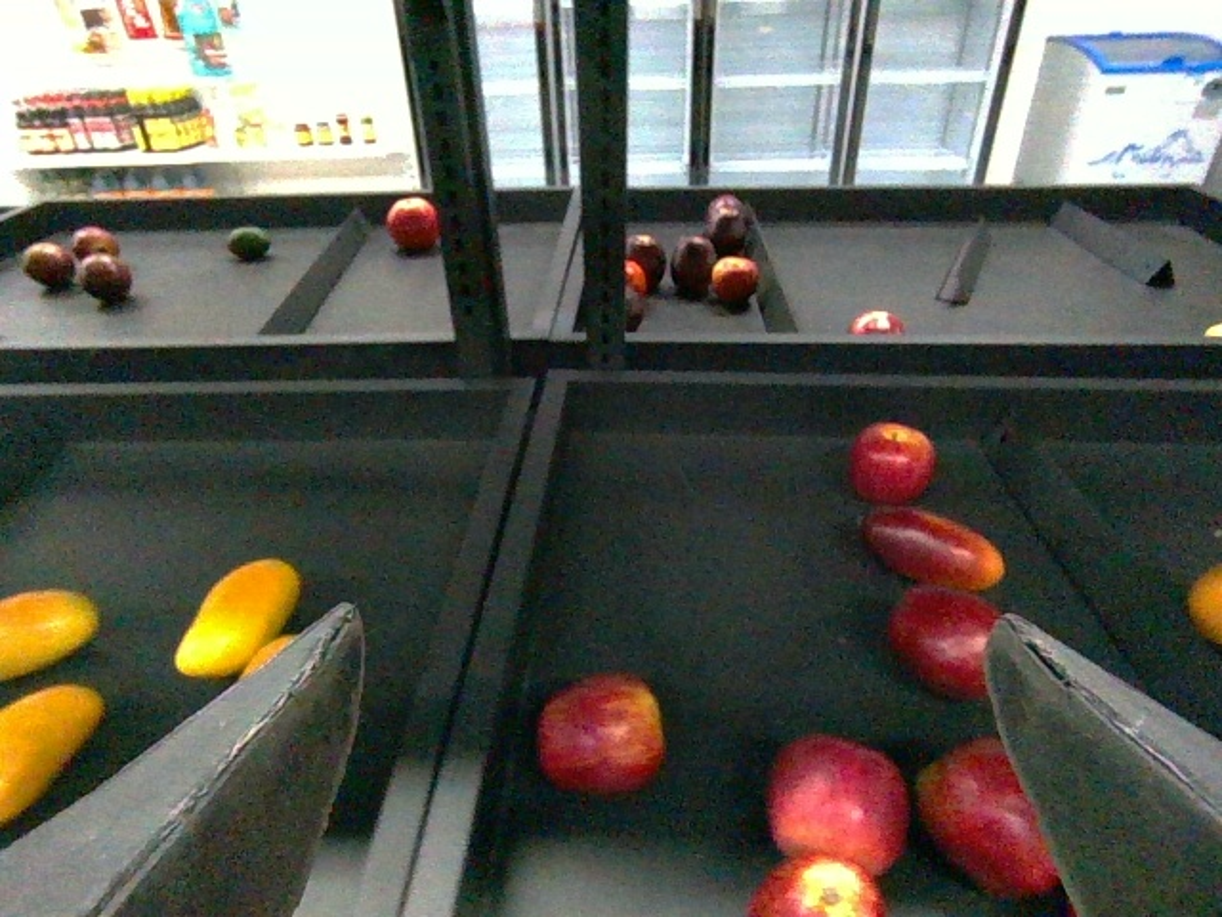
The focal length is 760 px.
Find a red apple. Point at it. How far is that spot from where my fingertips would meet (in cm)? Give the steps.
Where the fingertips would meet: pixel (671, 638), depth: about 10.0 cm
Red apple: pixel (602, 730), depth: about 48.9 cm
Forward = object depth - fingertip depth = 48.9 - 10.0 = 38.9 cm
Right of the fingertips: about -1.4 cm
Down from the fingertips: about 14.7 cm
Distance = sqrt(forward^2 + right^2 + down^2) = sqrt(38.9^2 + (-1.4)^2 + 14.7^2) = 41.6 cm
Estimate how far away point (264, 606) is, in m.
0.611
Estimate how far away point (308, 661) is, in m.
0.084
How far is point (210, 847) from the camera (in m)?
0.068
